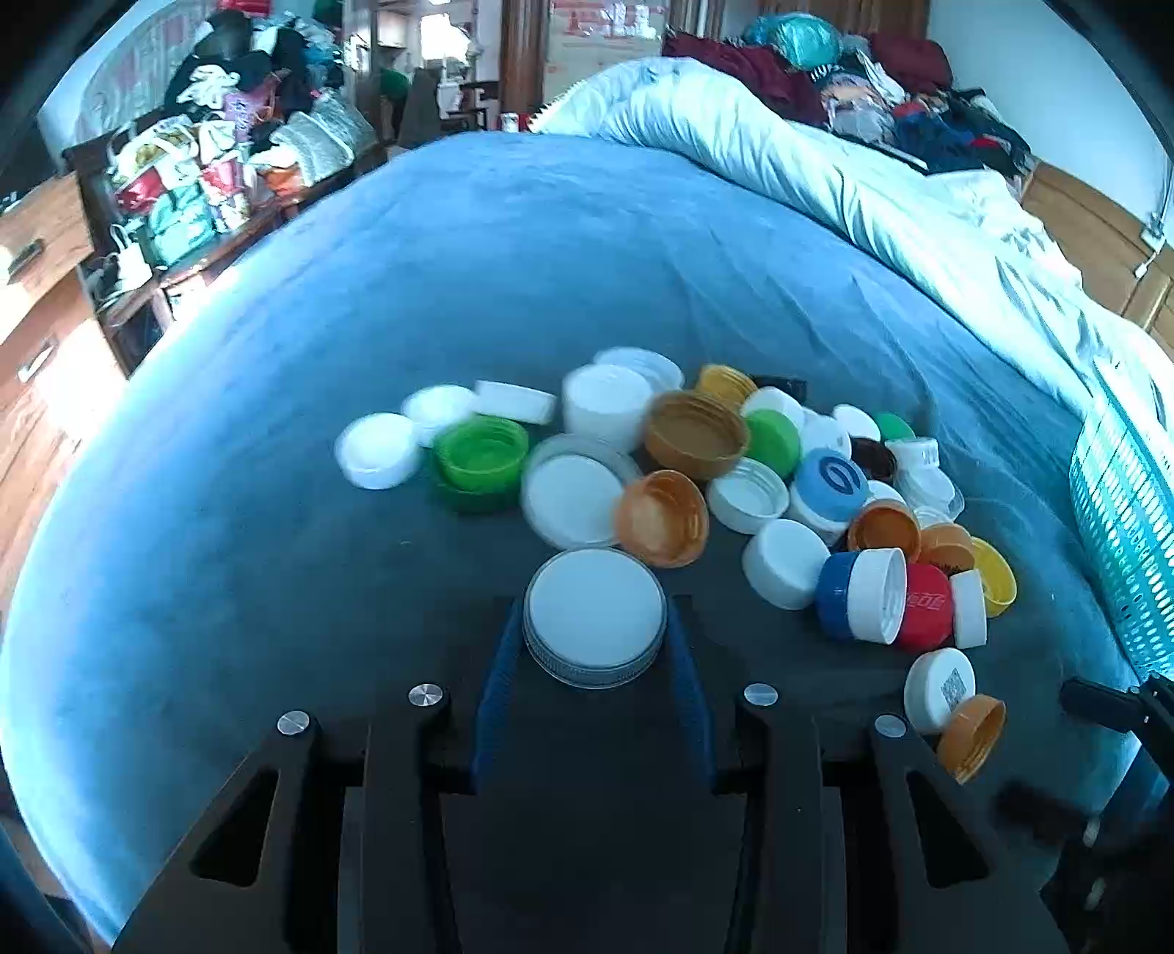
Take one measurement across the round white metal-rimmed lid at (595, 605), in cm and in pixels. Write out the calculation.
Real size ≈ 3.9 cm
Endpoints: (595, 548), (595, 690)
Size in the image = 690 - 548 = 142 px
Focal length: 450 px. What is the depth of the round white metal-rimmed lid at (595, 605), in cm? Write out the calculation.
Distance = focal length · real size / size in the image = 450 · 3.9 / 142 = 12.4 cm
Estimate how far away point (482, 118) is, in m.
2.86
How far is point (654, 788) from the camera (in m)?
0.10
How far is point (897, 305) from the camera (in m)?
0.38
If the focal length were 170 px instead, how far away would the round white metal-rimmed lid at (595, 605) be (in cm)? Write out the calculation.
Distance = focal length · real size / size in the image = 170 · 3.9 / 142 = 4.7 cm
